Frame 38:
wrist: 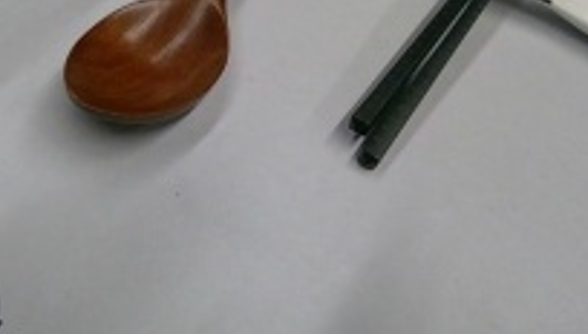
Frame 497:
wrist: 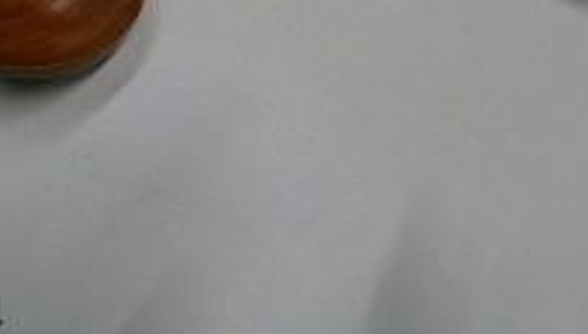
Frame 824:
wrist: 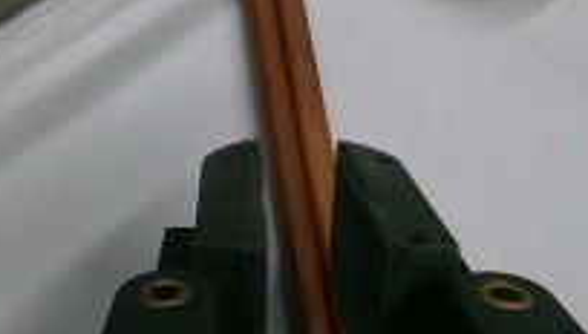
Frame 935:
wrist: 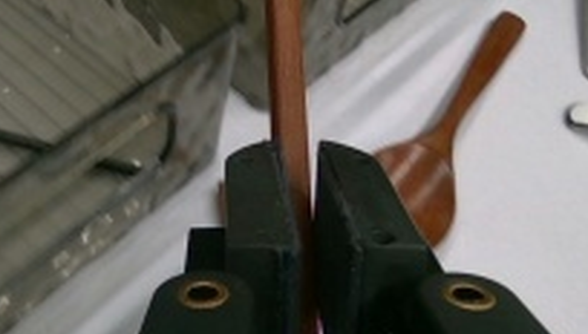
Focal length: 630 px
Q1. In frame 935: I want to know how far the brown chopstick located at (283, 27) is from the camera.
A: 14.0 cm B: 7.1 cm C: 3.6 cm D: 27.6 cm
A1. A

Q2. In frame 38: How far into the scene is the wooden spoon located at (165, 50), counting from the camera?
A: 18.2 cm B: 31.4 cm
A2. A

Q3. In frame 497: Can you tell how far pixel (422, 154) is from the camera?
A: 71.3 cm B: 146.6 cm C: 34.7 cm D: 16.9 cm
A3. D

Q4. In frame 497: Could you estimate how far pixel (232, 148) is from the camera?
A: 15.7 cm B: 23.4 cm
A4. A

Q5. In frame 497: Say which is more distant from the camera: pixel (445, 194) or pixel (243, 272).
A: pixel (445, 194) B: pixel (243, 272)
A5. A

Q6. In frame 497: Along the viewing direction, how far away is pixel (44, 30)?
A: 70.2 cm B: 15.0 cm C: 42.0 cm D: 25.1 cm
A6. B

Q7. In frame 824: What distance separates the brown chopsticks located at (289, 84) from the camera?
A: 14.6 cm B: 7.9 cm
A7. A

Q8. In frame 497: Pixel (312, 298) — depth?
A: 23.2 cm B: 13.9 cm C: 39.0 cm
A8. B

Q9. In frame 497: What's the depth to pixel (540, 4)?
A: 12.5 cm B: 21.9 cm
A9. B

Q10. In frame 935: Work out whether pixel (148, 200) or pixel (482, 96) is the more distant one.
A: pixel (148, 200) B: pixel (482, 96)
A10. B

